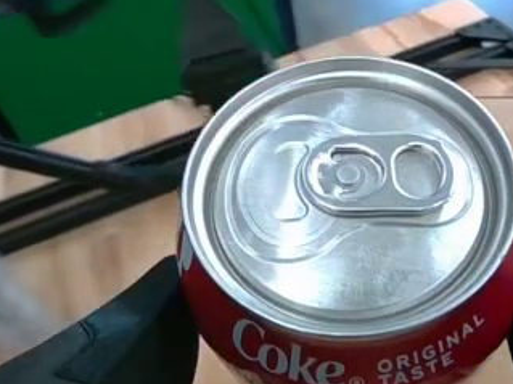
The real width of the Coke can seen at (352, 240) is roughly 0.059 m.
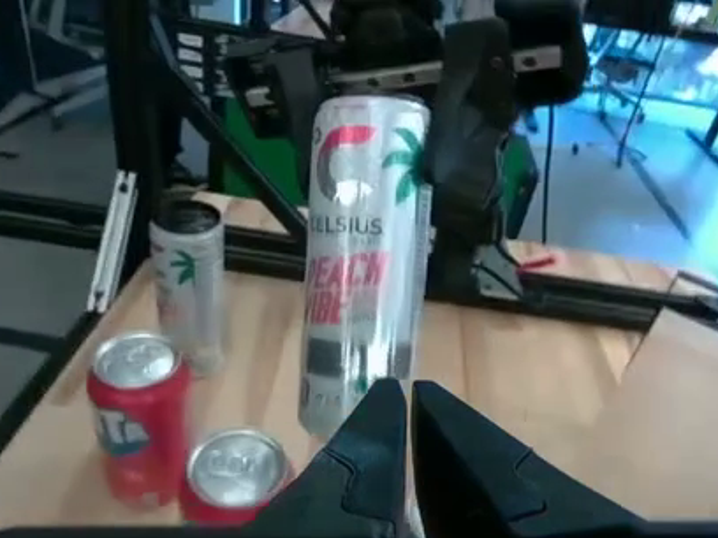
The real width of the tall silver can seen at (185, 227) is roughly 0.052 m.
